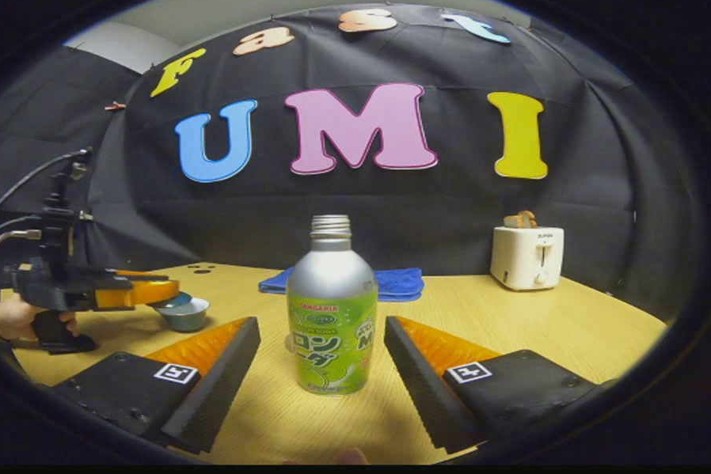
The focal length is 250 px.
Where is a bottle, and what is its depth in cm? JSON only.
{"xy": [332, 281], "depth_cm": 17.6}
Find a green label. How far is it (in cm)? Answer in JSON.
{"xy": [329, 323], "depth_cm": 17.3}
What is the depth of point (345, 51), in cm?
50.4
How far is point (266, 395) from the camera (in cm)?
19.4
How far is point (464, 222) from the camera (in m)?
0.538
